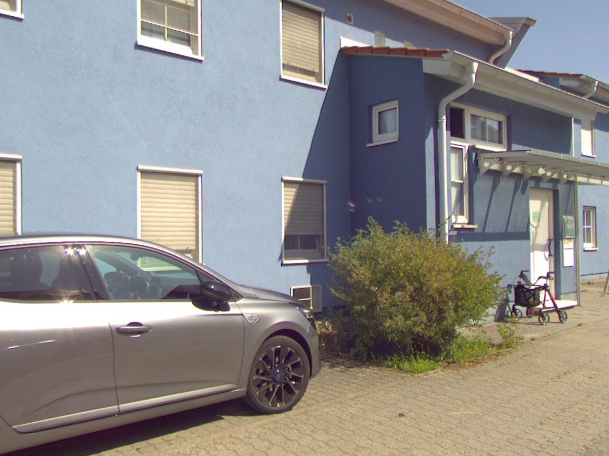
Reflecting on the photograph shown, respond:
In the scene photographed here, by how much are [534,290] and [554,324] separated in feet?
1.92

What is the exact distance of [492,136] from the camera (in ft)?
31.6

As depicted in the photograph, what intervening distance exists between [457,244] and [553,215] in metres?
5.04

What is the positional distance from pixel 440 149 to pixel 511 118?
7.76 feet

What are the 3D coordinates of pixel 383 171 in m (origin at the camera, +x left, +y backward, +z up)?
(-1.23, -8.60, 0.87)

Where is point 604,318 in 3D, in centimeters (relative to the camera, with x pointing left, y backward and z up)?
(-499, -948, -146)

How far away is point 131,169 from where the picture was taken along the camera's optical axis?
6366 millimetres

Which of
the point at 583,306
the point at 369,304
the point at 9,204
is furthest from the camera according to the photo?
the point at 583,306

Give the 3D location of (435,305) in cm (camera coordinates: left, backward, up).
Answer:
(-143, -601, -83)

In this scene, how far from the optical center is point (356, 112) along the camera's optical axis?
902 cm

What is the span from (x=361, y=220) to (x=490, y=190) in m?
2.20

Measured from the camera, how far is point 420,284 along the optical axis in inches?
245

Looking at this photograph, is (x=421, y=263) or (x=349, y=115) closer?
(x=421, y=263)

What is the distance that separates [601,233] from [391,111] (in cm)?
1168

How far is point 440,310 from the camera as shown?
22.5 feet

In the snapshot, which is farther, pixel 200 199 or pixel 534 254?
pixel 534 254

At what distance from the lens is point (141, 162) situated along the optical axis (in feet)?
21.1

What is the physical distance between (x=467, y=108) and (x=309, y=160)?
2.76 m

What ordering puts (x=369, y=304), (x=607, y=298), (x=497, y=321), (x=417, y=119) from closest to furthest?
(x=369, y=304) → (x=417, y=119) → (x=497, y=321) → (x=607, y=298)

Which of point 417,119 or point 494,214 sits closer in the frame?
point 417,119

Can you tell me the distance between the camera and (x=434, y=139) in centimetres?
810

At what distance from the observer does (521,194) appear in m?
9.84

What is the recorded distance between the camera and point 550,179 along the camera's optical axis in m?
10.6
